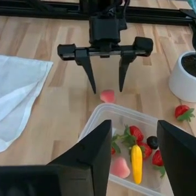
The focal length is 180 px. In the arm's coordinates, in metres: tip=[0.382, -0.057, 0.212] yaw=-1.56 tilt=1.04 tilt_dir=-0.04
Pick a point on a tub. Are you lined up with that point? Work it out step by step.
Tub: pixel (126, 155)
Where the gripper would land if it went straight down: (116, 195)
Error right in the picture ~ 0.016 m
Error up in the picture ~ 0.064 m
Picture right, in the arm's axes = (cos(yaw), sin(yaw)) = (cos(-1.56), sin(-1.56)) = (0.011, -1.000)
Picture up, in the arm's axes = (-sin(yaw), cos(yaw)) = (1.000, 0.011)
Move = error right * picture right + error up * picture up = 0.016 * (0.011, -1.000) + 0.064 * (1.000, 0.011) = (0.064, -0.015) m
Target = tip + move = (0.382, -0.057) + (0.064, -0.015) = (0.446, -0.072) m
Distance to move = sqrt(0.064**2 + (-0.015)**2) = 0.066 m
Lined up (within 0.02 m)? 0.066 >= 0.02, so no
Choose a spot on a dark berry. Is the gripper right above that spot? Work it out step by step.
Dark berry: pixel (152, 142)
Where the gripper would land if it went straight down: (116, 195)
Error right in the picture ~ 0.062 m
Error up in the picture ~ 0.084 m
Picture right, in the arm's axes = (cos(yaw), sin(yaw)) = (cos(-1.56), sin(-1.56)) = (0.011, -1.000)
Picture up, in the arm's axes = (-sin(yaw), cos(yaw)) = (1.000, 0.011)
Move = error right * picture right + error up * picture up = 0.062 * (0.011, -1.000) + 0.084 * (1.000, 0.011) = (0.085, -0.061) m
Target = tip + move = (0.382, -0.057) + (0.085, -0.061) = (0.467, -0.118) m
Distance to move = sqrt(0.085**2 + (-0.061)**2) = 0.105 m
Lined up (within 0.02 m)? 0.105 >= 0.02, so no
